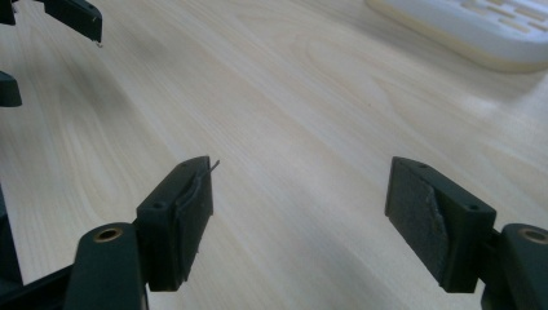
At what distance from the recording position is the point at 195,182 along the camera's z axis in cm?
8.2

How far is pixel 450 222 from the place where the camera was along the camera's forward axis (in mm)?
71

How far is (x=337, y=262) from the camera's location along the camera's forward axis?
0.474 ft

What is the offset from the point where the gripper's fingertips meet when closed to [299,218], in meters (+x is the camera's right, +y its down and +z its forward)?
(0.006, 0.030, 0.047)

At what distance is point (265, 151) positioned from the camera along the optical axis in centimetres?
18.8

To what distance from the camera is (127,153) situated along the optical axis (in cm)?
20.4

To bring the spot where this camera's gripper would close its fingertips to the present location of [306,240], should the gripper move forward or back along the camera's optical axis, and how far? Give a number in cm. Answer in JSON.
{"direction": "forward", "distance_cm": 4.0}

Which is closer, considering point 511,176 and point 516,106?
point 511,176

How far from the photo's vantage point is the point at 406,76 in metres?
0.207

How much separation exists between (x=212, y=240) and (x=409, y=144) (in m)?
0.133

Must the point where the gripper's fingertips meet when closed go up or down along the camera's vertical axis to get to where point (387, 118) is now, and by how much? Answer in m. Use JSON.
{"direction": "up", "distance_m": 0.031}

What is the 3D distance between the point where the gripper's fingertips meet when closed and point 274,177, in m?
0.065

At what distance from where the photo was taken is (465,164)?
0.537ft

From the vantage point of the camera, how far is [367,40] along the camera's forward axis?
0.768 feet

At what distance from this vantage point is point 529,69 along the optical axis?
0.191m

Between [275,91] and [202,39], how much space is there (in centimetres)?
10.6

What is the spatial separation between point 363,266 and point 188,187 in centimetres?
10.5

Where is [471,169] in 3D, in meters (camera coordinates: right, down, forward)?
(0.115, 0.009, 0.162)

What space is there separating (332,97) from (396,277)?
4.89 inches

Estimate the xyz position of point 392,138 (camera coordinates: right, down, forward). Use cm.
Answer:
(7.6, -1.0, 18.0)

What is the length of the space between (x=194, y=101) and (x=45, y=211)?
0.126 metres

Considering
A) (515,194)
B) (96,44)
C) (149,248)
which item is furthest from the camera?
(96,44)

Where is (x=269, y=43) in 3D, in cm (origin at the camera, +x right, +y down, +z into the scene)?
(-0.4, -10.0, 25.0)

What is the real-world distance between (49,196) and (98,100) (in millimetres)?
91

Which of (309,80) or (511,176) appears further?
(309,80)

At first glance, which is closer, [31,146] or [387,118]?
[387,118]

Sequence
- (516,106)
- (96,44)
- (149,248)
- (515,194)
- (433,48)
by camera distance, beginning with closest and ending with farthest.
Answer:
(149,248) → (515,194) → (516,106) → (433,48) → (96,44)
